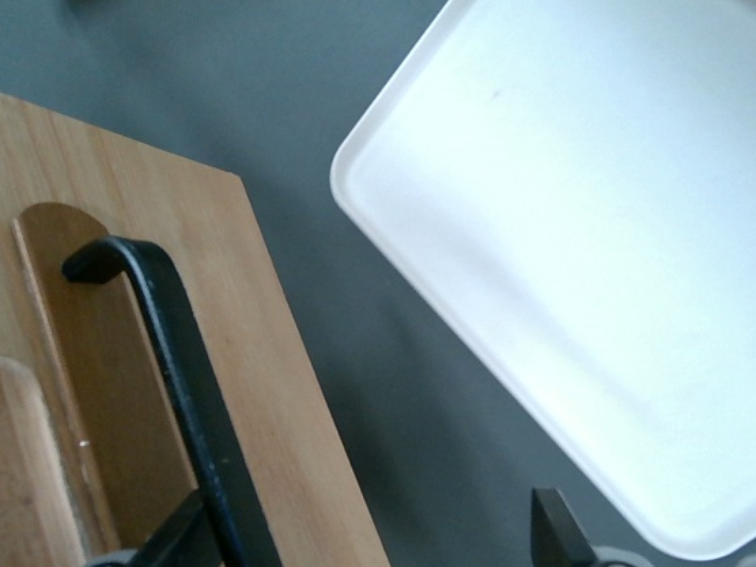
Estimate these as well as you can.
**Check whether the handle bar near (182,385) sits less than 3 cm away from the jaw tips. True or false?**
False.

